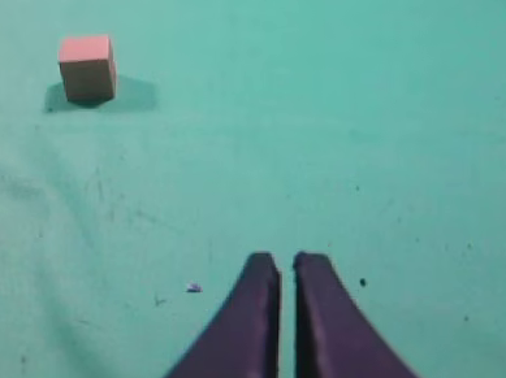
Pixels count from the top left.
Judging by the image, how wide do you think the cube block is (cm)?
3.2 cm.
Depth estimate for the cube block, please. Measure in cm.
39.7 cm.
